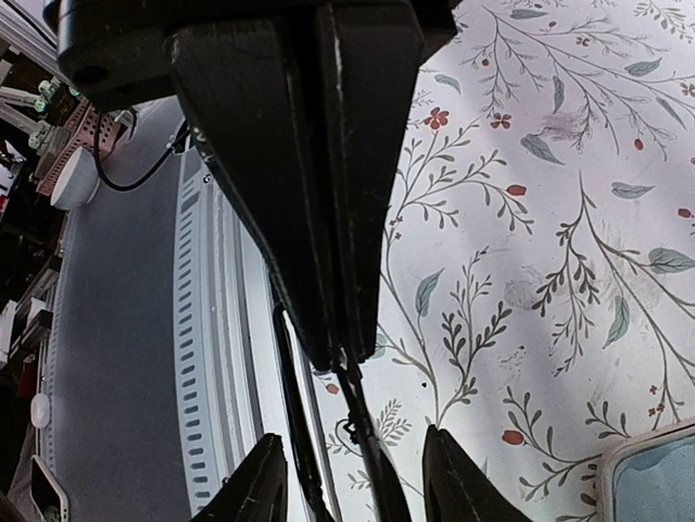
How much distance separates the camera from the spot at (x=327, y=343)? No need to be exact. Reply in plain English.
Estimated at 0.08m.

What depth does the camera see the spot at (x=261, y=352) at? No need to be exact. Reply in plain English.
I'd estimate 0.24m.

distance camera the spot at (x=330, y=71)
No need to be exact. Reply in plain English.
0.06m, roughly.

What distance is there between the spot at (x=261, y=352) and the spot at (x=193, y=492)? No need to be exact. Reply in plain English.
Just about 0.13m.

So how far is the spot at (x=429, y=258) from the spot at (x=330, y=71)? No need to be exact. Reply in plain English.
Around 0.16m.

